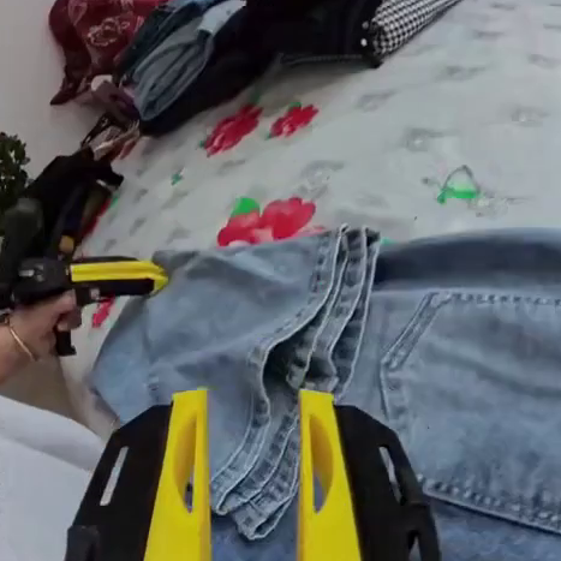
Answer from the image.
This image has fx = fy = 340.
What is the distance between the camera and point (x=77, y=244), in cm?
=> Somewhere near 100.4 centimeters.
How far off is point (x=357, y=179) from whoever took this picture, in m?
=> That's 0.420 meters.
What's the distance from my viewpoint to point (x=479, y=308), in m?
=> About 0.234 meters from the camera.
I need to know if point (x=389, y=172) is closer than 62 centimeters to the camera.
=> Yep
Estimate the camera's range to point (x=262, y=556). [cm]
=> Looks like 21.4 centimeters.
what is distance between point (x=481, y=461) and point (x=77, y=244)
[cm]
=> The distance is about 116.6 centimeters.
